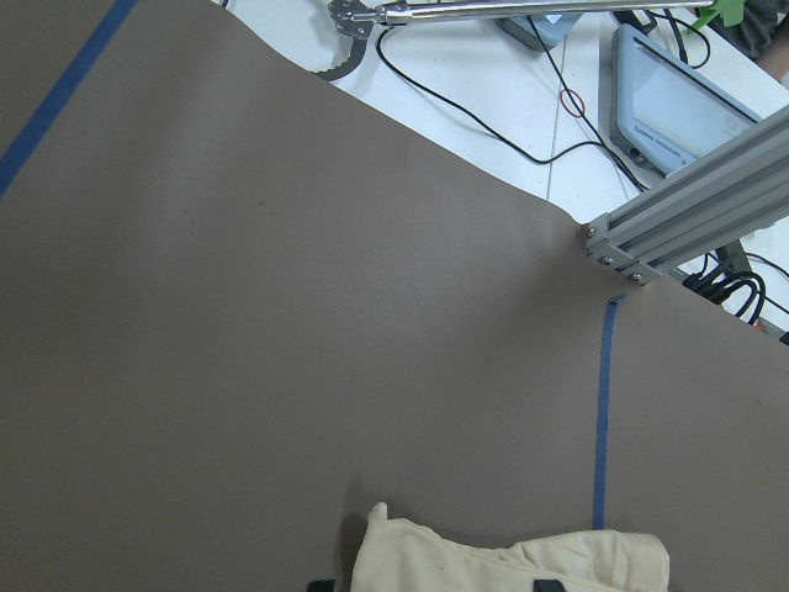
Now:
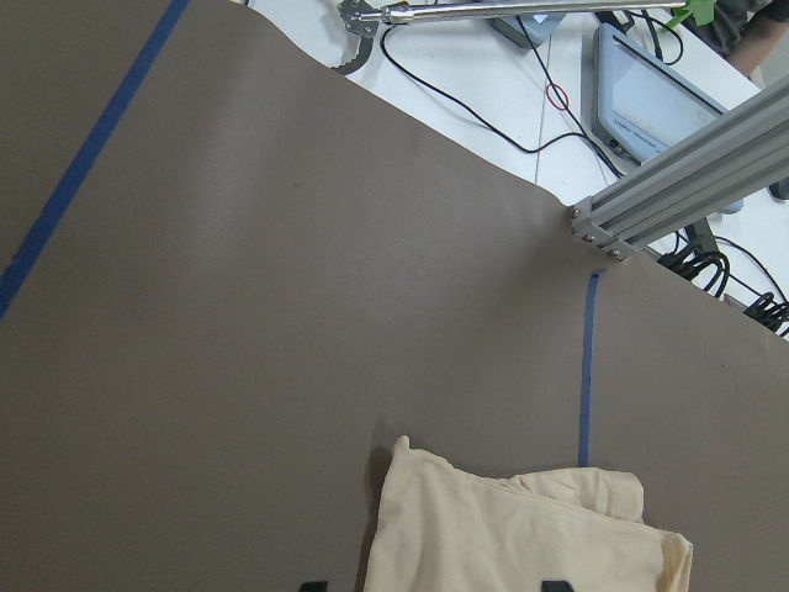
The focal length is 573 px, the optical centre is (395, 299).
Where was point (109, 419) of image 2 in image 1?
[12, 492]
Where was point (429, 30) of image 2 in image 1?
[430, 31]
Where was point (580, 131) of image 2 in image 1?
[597, 140]
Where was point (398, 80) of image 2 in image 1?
[396, 86]
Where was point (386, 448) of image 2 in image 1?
[360, 515]
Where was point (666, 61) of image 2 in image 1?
[691, 64]
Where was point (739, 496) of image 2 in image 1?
[780, 557]
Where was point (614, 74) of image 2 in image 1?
[635, 79]
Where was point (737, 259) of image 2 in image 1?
[773, 279]
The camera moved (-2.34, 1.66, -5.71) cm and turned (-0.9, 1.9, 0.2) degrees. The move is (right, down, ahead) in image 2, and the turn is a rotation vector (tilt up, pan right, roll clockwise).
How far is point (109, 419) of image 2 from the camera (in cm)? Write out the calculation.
Same point in image 1: (12, 492)
Lens distortion: small
With the camera's turn undone = (12, 492) rotated by (0.9, -1.9, -0.2) degrees = (-13, 488)
Shift in x = -13 - 109 = -122 px
Pixels from centre = -13 - 395 = -408 px
Depth = (focal length * move right - pixels from centre * move ahead) / shift = (573 * (-2.34) - (-408) * (-5.71)) / (-122) = (-1340.82 - 2329.68) / (-122) = -3670.5 / (-122) = 30.1 cm
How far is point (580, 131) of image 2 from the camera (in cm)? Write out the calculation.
Same point in image 1: (597, 140)
Lens distortion: small
With the camera's turn undone = (597, 140) rotated by (0.9, -1.9, -0.2) degrees = (576, 131)
Shift in x = 576 - 580 = -4 px, too small to triangulate
Depth: about 78.4 cm
